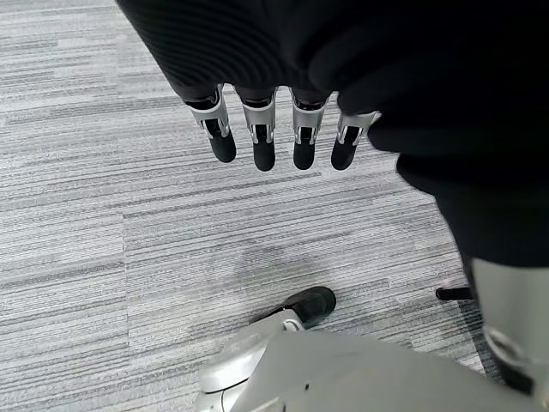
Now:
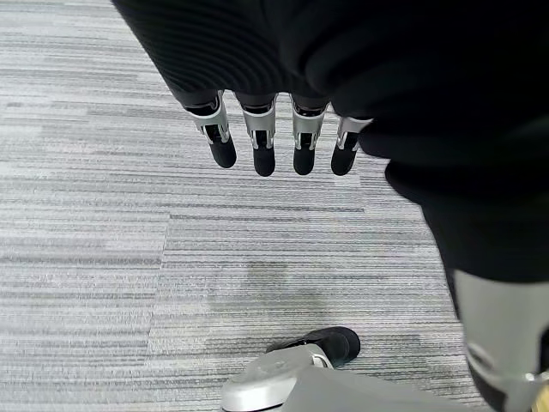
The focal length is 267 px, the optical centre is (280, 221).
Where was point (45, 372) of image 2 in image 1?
[29, 394]
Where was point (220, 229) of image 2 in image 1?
[179, 219]
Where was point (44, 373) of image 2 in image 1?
[29, 395]
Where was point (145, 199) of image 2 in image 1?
[92, 204]
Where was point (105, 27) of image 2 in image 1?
[8, 25]
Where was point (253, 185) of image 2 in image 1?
[206, 169]
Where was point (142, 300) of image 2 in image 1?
[114, 305]
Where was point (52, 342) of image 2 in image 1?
[30, 365]
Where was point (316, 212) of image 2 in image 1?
[276, 184]
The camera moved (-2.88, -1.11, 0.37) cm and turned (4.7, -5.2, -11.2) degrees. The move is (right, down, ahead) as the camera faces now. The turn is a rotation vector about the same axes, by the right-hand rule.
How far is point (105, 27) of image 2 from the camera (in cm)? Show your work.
Match in image 1: (8, 25)
Lens distortion: too large to triangulate
Depth ≈ 76.0 cm
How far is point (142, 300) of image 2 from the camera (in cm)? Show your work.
Match in image 1: (114, 305)
Lens distortion: small
Corrected for the turn = (114, 305) rotated by (-4.7, 5.2, 11.2) degrees = (128, 293)
Shift in x = 128 - 142 = -14 px
Pixels from centre = 128 - 280 = -152 px
Depth = (focal length * move right - pixels from centre * move ahead) / shift = (267 * (-2.88) - (-152) * 0.37) / (-14) = (-768.96 - (-56.24)) / (-14) = -712.72 / (-14) = 50.9 cm
